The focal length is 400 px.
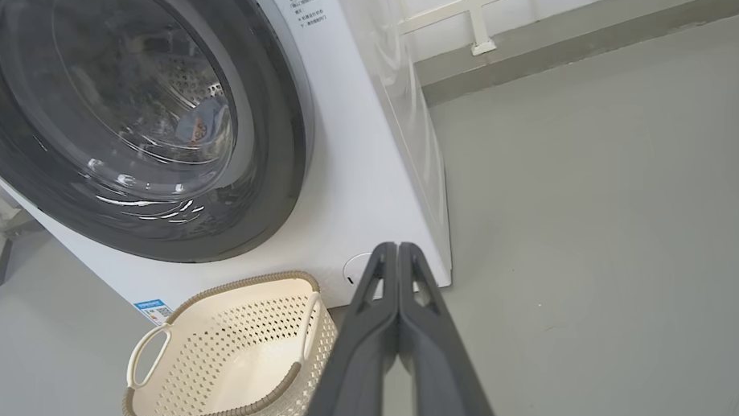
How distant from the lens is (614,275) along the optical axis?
0.528 m

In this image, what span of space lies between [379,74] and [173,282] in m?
0.489

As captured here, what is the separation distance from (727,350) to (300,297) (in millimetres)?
537

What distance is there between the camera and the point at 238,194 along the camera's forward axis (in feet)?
1.616

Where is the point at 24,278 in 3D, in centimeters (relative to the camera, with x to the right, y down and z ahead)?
(-123.2, 25.3, 142.4)

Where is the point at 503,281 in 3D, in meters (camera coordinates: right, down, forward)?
(0.204, 0.112, 0.596)

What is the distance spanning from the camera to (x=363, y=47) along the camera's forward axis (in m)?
0.413

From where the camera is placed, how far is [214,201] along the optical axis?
51.9 centimetres

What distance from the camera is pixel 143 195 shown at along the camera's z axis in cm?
56.1

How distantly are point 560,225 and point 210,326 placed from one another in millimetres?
602

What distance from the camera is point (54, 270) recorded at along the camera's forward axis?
1.354 meters

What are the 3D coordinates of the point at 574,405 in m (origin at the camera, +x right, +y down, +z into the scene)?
(0.225, 0.217, 0.428)

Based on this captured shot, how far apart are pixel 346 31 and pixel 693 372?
20.05 inches

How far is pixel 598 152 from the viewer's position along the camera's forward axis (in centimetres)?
73.9

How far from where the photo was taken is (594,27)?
1.016 m

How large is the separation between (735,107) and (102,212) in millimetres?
1080

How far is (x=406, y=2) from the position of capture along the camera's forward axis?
1093 mm

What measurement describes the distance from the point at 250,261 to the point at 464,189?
0.446 m

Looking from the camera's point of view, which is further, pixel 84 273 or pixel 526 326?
pixel 84 273

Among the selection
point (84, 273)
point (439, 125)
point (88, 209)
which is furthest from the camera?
point (84, 273)

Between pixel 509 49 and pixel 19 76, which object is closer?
pixel 19 76

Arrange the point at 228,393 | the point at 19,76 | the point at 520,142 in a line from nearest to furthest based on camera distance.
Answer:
the point at 19,76
the point at 228,393
the point at 520,142

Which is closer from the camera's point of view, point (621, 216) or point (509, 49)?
point (621, 216)
